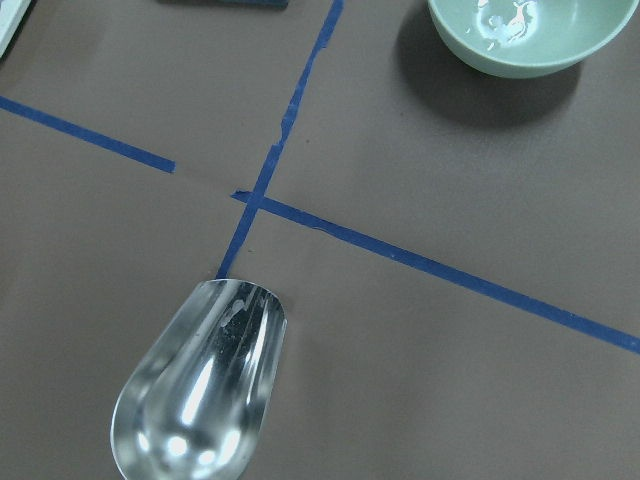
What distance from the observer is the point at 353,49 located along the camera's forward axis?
363 millimetres

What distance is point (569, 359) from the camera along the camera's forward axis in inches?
12.42

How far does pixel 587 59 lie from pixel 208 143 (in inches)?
11.54

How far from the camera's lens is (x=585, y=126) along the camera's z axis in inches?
13.13

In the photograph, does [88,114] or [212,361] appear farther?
[88,114]

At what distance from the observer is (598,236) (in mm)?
323

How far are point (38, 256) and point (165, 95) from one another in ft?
0.55

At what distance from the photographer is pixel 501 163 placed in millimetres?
338

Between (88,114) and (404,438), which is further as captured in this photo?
(88,114)

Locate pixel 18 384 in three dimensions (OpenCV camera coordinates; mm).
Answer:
(-238, 115, 363)

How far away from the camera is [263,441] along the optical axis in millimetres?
335

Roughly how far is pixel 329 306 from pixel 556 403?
0.550 ft

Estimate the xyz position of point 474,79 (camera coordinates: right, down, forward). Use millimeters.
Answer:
(115, -120, 348)

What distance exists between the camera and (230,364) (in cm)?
32.0

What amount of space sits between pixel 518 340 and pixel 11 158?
1.397 feet

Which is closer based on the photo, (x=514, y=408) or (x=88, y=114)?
(x=514, y=408)

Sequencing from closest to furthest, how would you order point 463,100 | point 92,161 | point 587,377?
point 587,377 → point 463,100 → point 92,161

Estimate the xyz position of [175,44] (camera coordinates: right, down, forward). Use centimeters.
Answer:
(-12.1, -16.1, 38.2)

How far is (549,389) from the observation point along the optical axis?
1.033 feet

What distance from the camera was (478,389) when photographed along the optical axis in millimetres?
321

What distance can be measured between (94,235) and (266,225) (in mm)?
141

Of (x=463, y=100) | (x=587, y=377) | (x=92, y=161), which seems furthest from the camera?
(x=92, y=161)

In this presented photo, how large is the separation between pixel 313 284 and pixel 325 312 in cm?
2.2
